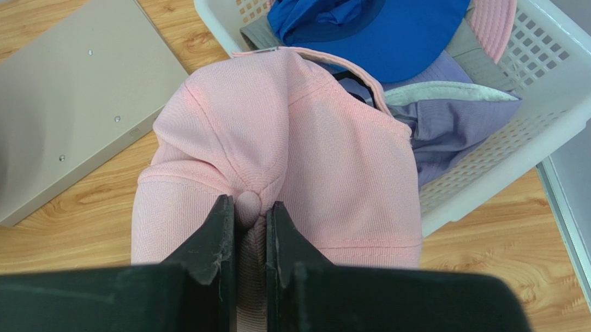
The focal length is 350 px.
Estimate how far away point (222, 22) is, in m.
0.396
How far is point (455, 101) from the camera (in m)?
0.338
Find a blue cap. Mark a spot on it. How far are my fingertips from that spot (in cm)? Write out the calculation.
Where the fingertips would meet: pixel (254, 209), depth ≈ 14.9 cm
Blue cap: pixel (380, 19), depth ≈ 38.6 cm
Forward = object depth - fingertip depth = 38.6 - 14.9 = 23.7 cm
Right of the fingertips ≈ 13.8 cm
Down from the fingertips ≈ -18.2 cm
Total distance = √(forward² + right² + down²) = √(23.7² + 13.8² + (-18.2)²) = 32.9 cm
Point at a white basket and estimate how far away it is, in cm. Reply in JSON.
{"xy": [555, 60], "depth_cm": 33.5}
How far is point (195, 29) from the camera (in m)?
0.493
